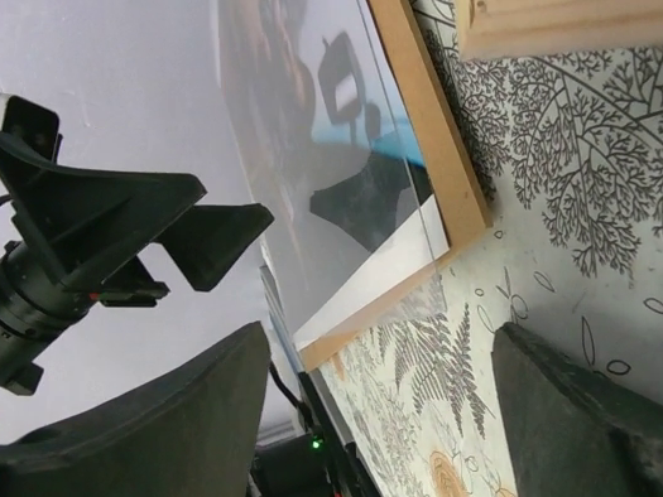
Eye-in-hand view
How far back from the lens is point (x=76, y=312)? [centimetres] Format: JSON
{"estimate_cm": 34.6}
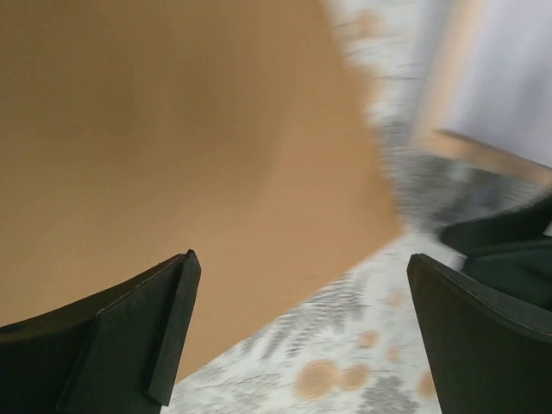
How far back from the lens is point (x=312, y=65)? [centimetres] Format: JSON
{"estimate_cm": 23.4}
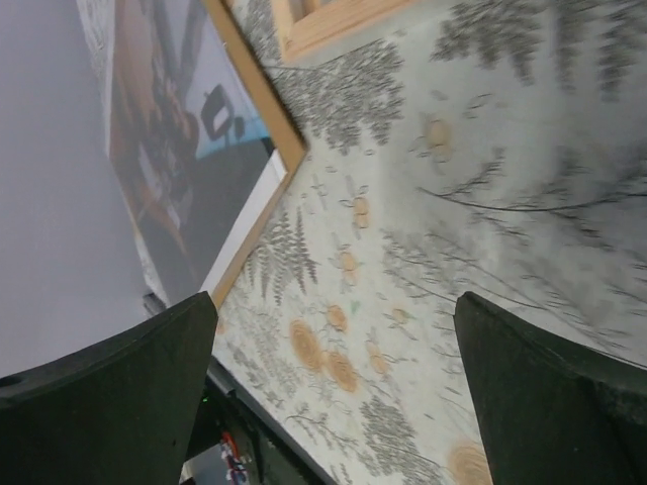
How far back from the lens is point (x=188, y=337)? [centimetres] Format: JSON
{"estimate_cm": 12.3}
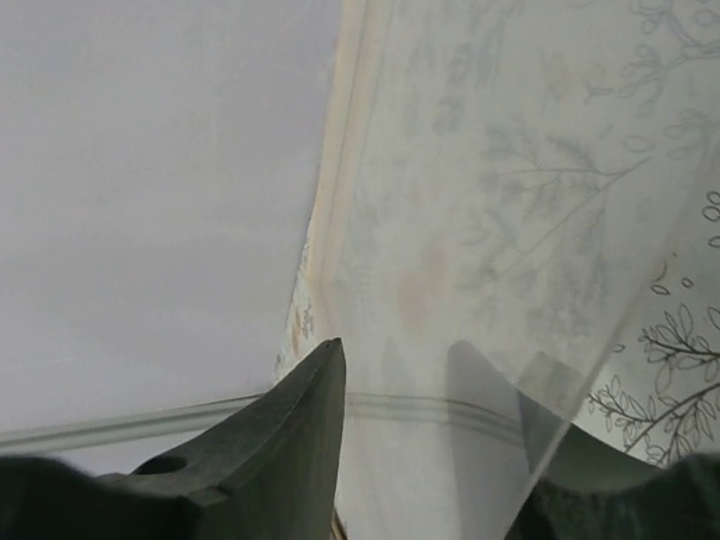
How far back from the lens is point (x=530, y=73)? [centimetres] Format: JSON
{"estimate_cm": 19.5}
